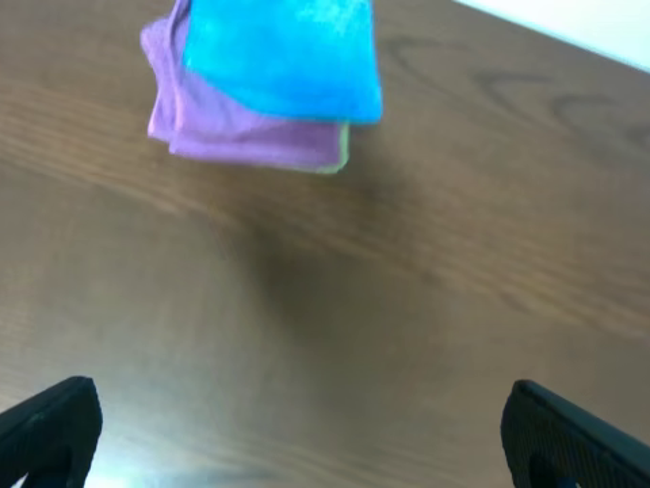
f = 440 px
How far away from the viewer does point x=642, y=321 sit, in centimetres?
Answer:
~46.6 cm
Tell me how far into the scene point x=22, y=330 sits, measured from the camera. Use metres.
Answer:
~0.315 m
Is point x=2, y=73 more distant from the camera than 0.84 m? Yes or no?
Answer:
no
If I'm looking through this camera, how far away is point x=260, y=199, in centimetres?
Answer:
~39.5 cm
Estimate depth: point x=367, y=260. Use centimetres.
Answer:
~40.5 cm
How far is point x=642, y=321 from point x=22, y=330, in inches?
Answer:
~22.5 in
